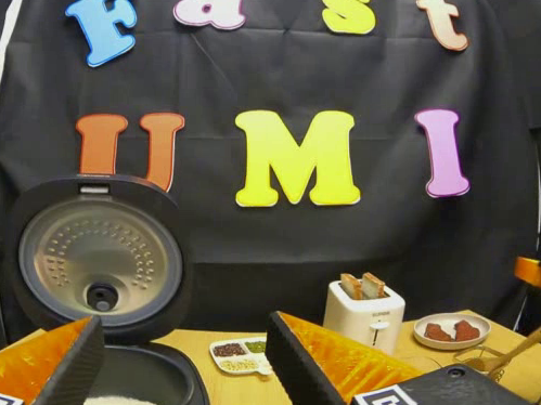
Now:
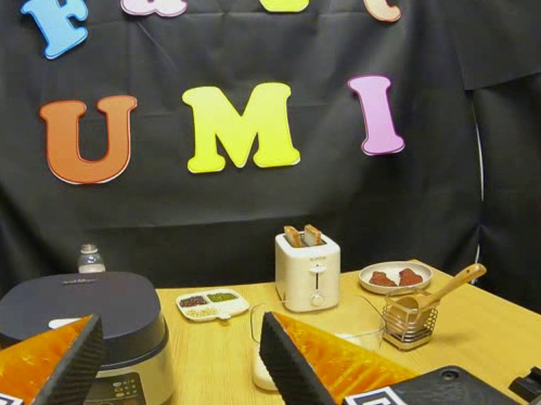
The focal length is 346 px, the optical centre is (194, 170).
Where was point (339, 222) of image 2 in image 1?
[396, 268]
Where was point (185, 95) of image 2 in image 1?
[239, 118]
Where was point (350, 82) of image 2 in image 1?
[417, 116]
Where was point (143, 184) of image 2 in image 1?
[184, 214]
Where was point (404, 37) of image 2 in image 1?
[472, 68]
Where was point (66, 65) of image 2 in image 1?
[109, 75]
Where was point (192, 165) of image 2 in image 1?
[241, 197]
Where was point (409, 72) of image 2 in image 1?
[476, 107]
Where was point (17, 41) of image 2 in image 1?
[59, 46]
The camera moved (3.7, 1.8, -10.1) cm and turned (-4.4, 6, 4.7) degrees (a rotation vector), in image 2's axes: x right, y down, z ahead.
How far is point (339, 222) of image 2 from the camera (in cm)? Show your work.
In image 1: (396, 268)
Lens distortion: too large to triangulate
Estimated depth: about 92.9 cm
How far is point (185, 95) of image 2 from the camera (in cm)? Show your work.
In image 1: (239, 118)
Lens distortion: too large to triangulate
Estimated depth: about 97.7 cm
